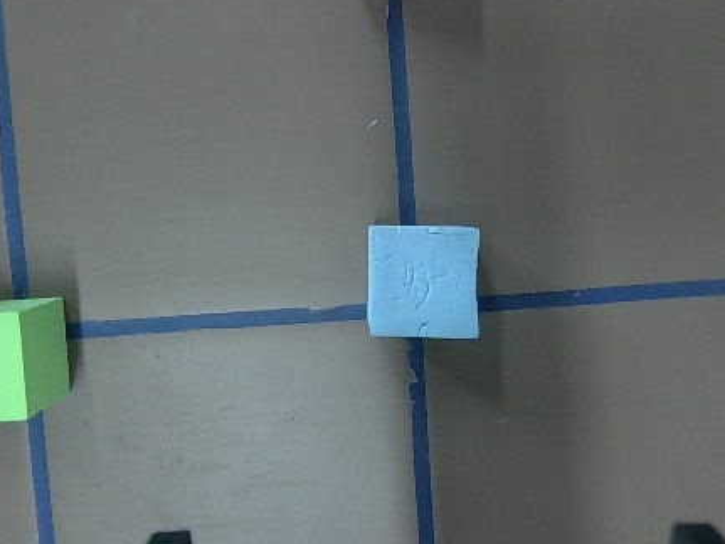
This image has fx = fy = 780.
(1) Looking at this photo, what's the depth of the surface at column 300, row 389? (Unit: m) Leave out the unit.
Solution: 0.484
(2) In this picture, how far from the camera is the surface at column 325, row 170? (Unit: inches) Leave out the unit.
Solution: 18.6
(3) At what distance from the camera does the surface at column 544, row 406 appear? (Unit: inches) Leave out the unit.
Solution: 19.0
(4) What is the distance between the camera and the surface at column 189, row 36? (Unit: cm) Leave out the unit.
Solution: 46.6
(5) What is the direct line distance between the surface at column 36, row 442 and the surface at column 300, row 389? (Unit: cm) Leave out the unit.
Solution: 16.9
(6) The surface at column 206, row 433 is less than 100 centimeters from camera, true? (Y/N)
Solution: Y
